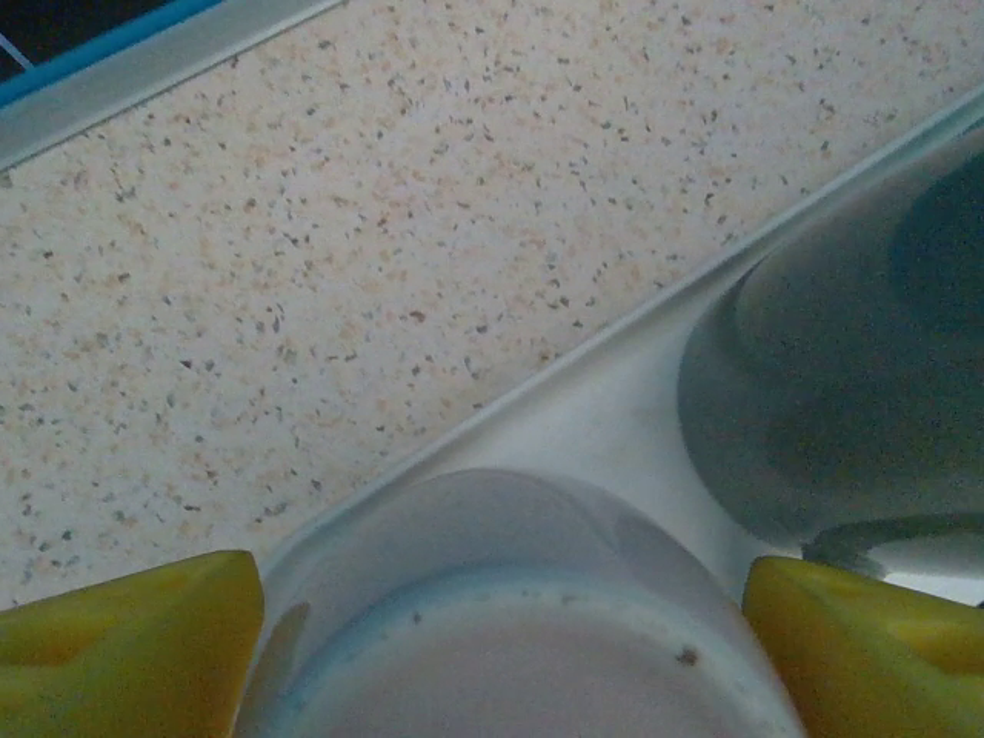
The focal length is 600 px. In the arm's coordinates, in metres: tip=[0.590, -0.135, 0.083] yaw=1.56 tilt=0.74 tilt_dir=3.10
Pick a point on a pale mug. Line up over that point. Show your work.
Pale mug: pixel (508, 646)
Going straight down, the gripper lands at: (500, 588)
Offset right in the image: about 0.001 m
Offset up in the image: about -0.003 m
Image right, in the arm's axes = (cos(yaw), sin(yaw)) = (cos(1.56), sin(1.56)) = (0.011, 1.000)
Image up, in the arm's axes = (-sin(yaw), cos(yaw)) = (-1.000, 0.011)
Move = offset right * image right + offset up * image up = 0.001 * (0.011, 1.000) + (-0.003) * (-1.000, 0.011) = (0.003, 0.001) m
Target = tip + move = (0.590, -0.135) + (0.003, 0.001) = (0.593, -0.134) m
Length of the move = sqrt(0.003^2 + 0.001^2) = 0.003 m
Lined up to begin with (within 0.02 m)? 0.003 < 0.02, so yes
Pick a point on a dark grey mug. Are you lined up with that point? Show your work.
Dark grey mug: pixel (861, 369)
Going straight down, the gripper lands at: (500, 588)
Offset right in the image: about 0.056 m
Offset up in the image: about 0.033 m
Image right, in the arm's axes = (cos(yaw), sin(yaw)) = (cos(1.56), sin(1.56)) = (0.011, 1.000)
Image up, in the arm's axes = (-sin(yaw), cos(yaw)) = (-1.000, 0.011)
Move = offset right * image right + offset up * image up = 0.056 * (0.011, 1.000) + 0.033 * (-1.000, 0.011) = (-0.032, 0.056) m
Target = tip + move = (0.590, -0.135) + (-0.032, 0.056) = (0.558, -0.079) m
Length of the move = sqrt((-0.032)^2 + 0.056^2) = 0.064 m
Lined up (within 0.02 m)? 0.064 >= 0.02, so no
